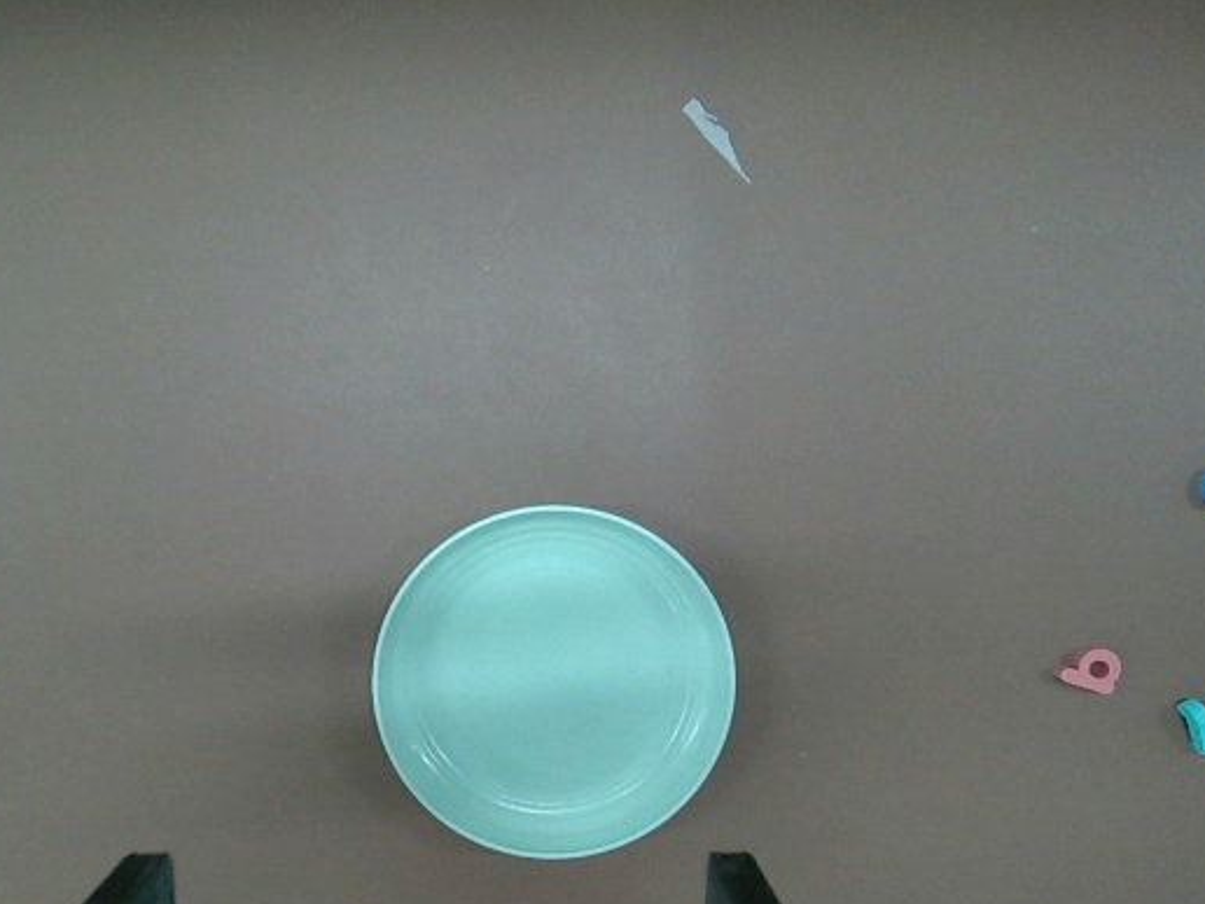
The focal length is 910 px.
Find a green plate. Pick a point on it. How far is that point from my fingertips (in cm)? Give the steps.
Where the fingertips would meet: at (443, 873), depth ≈ 16.4 cm
Green plate: at (552, 662), depth ≈ 50.9 cm
Forward = object depth − fingertip depth = 50.9 − 16.4 = 34.5 cm
Right of the fingertips ≈ 4.0 cm
Down from the fingertips ≈ 1.1 cm
Straight-line distance = √(forward² + right² + down²) = √(34.5² + 4.0² + 1.1²) = 34.7 cm
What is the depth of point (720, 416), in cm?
50.1
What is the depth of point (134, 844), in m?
0.526
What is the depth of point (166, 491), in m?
0.506
